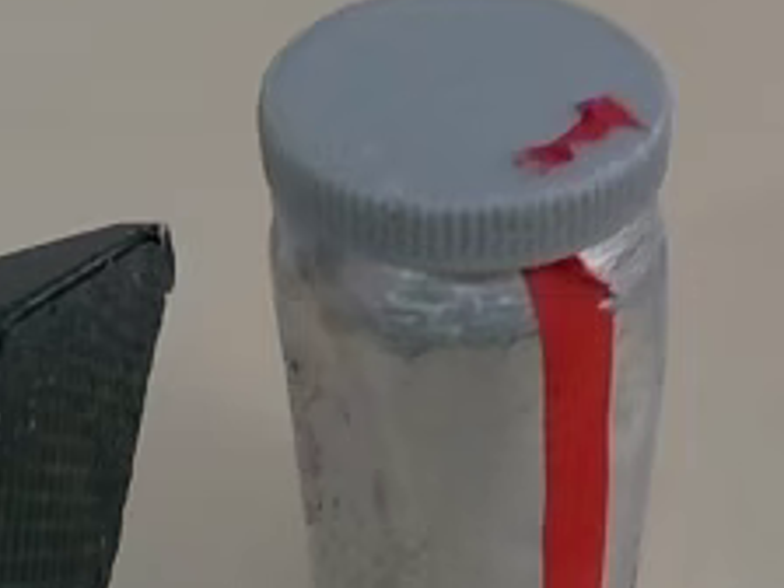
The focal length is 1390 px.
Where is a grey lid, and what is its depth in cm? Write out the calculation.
Location: (411, 110)
Endpoints: (260, 129), (670, 129)
Size in pixels = 670 − 260 = 410 px
Real size ≈ 4.3 cm
Distance = focal length × real size ÷ size in pixels = 1390 × 4.3 ÷ 410 = 14.6 cm
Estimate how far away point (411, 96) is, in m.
0.150
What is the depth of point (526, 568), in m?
0.169
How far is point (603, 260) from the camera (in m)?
0.147
